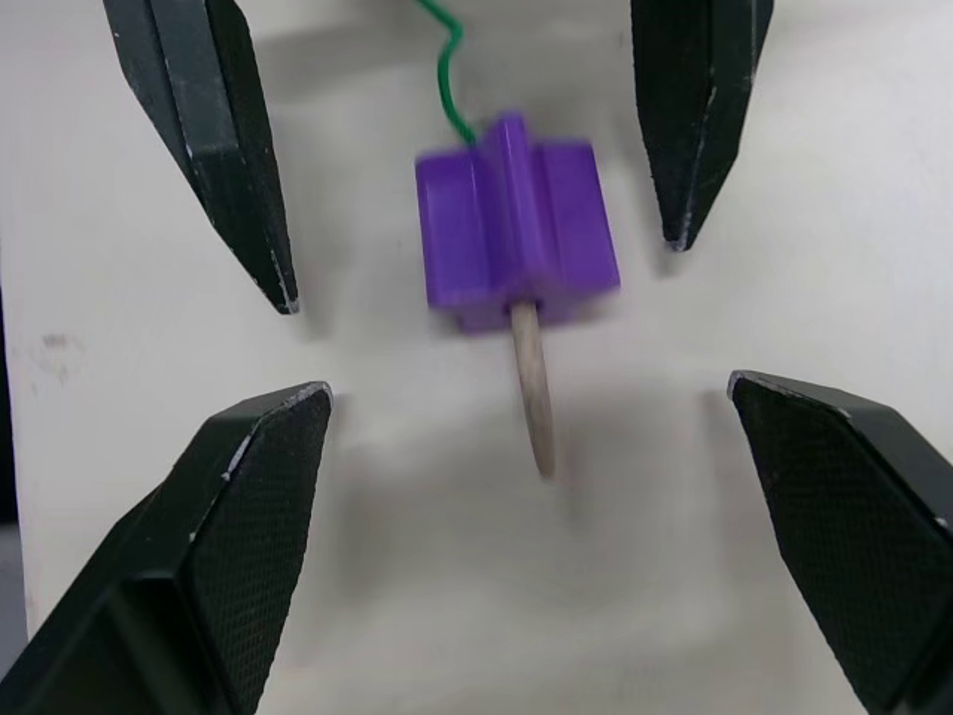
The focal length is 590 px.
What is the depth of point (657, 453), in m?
0.108
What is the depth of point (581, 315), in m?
0.115
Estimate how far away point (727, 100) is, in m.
0.093
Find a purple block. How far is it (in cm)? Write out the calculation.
Position in the image: (514, 224)
Opposite edges: (502, 116), (524, 299)
Size in the image = √((524 - 502)² + (299 - 116)²) = 184 px
Physical size ≈ 3.2 cm
Distance = focal length · physical size / size in the image = 590 · 3.2 / 184 = 10.3 cm
